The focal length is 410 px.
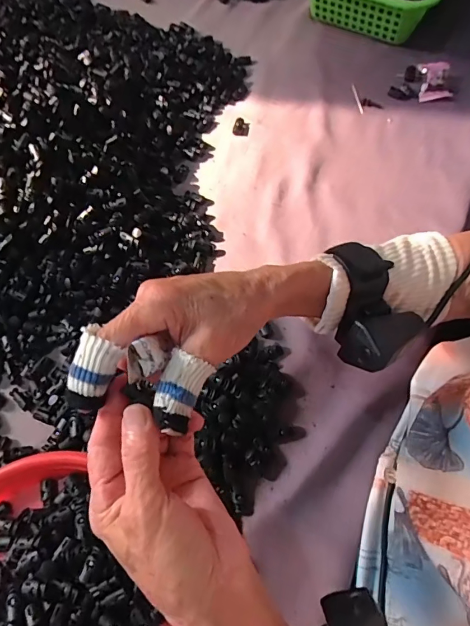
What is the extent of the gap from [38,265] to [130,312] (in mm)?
292

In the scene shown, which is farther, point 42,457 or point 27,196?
point 27,196

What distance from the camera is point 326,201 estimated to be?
531 millimetres

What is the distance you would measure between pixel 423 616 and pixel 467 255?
10.77 inches

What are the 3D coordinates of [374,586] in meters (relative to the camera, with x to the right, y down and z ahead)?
(0.117, 0.230, 0.356)

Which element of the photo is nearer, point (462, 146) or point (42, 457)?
point (42, 457)

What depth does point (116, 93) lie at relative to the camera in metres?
0.537

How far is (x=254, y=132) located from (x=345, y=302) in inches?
15.41

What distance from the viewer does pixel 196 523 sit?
0.219 m

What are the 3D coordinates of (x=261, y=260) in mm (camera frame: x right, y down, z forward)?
(31, -65, 495)

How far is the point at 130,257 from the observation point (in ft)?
1.520

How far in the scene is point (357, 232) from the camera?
51.9 cm

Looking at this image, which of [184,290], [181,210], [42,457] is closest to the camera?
[184,290]

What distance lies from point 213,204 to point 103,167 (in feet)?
0.466

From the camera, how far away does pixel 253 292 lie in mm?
256

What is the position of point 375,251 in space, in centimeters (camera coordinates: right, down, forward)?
(10.7, -4.9, 31.7)

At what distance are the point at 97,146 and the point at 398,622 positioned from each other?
561 mm

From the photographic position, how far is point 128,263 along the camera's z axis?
463 mm

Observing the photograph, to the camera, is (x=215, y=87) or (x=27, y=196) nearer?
(x=27, y=196)

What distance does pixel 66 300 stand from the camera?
0.463 metres

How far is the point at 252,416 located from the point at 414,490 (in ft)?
0.489

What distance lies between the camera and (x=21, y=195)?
442 mm

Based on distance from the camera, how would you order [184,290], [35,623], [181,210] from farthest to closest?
[181,210], [35,623], [184,290]
